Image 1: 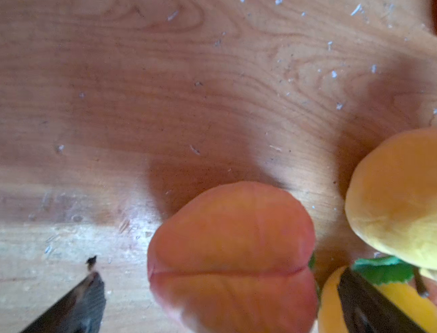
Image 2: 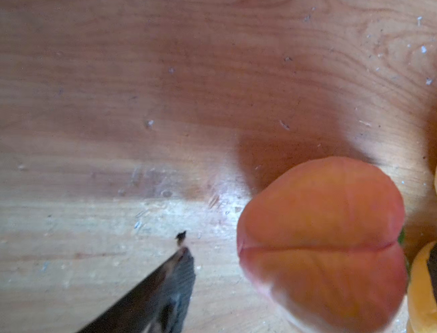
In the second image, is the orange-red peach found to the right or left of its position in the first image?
Right.

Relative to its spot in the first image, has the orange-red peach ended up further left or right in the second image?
Right.

